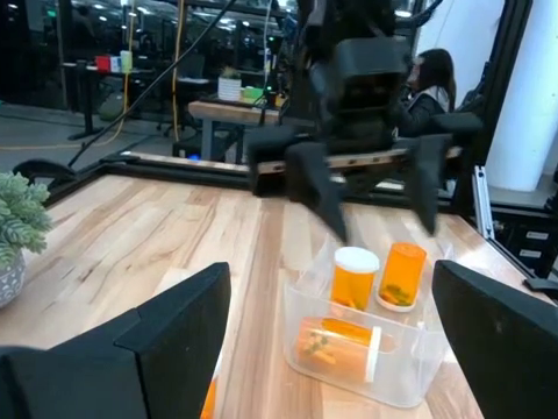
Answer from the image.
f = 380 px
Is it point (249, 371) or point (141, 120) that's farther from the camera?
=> point (141, 120)
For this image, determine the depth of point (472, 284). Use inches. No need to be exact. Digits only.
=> 3
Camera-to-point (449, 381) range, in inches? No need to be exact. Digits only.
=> 13
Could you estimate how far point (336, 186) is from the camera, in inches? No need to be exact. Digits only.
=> 11
